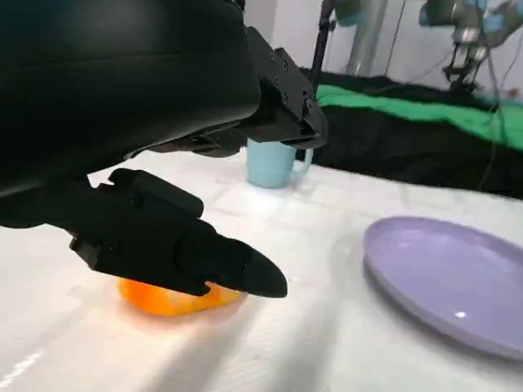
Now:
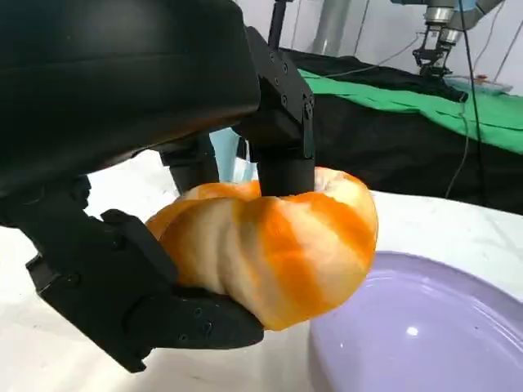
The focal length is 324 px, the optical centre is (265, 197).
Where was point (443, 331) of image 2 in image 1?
[462, 270]
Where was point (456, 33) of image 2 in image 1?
[485, 50]
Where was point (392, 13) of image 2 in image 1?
[421, 35]
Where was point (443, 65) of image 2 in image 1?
[472, 80]
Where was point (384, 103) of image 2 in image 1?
[415, 113]
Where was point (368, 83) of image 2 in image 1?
[399, 98]
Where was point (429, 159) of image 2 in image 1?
[458, 162]
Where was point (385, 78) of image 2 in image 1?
[416, 94]
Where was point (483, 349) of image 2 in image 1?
[494, 282]
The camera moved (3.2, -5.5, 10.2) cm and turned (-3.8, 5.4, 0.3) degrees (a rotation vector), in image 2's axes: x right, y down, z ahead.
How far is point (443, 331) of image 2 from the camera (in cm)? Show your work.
Match in image 1: (462, 270)
Lens distortion: small
Corrected for the turn = (462, 270) rotated by (3.8, -5.4, -0.3) degrees = (421, 244)
Disparity in y = 244 - 331 = -87 px
Pixels from centre = 244 - 197 = 47 px
Depth = (focal length × move down - pixels from centre × move ahead) / disparity = (324 × (-5.5) - 47 × 10.2) / (-87) = (-1782 - 479.4) / (-87) = -2261.4 / (-87) = 26.0 cm
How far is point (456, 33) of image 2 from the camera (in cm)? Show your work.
Match in image 1: (485, 50)
Lens distortion: small
Corrected for the turn = (485, 50) rotated by (3.8, -5.4, -0.3) degrees = (448, 32)
Disparity in x = 448 - 456 = -8 px, too small to triangulate
Depth by eye ≈ 101.3 cm
